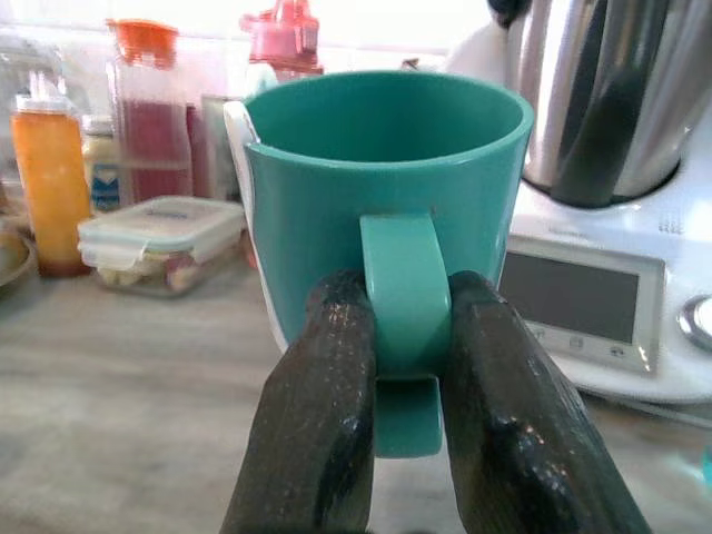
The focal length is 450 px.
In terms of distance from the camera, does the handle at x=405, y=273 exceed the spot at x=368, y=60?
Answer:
no
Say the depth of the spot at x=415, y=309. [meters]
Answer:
0.076 m
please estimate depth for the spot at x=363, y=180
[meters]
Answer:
0.089 m
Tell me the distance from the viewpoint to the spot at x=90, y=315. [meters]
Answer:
0.371 m
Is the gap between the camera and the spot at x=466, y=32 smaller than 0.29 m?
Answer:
no
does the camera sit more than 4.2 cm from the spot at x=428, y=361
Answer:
yes
